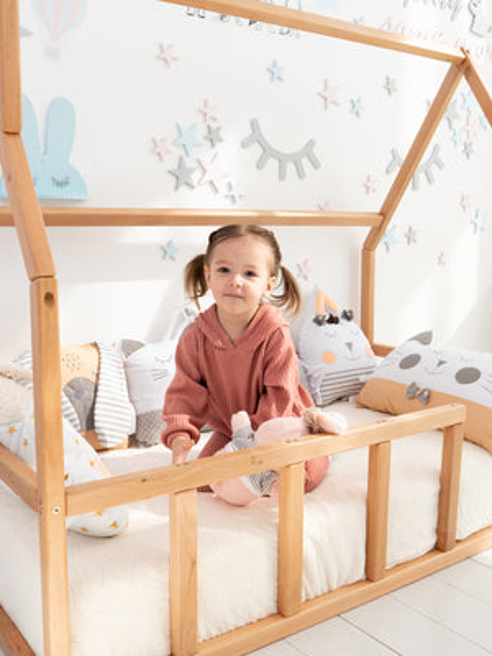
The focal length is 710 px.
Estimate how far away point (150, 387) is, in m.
1.825
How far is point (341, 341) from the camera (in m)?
2.180
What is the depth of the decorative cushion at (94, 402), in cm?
174.7
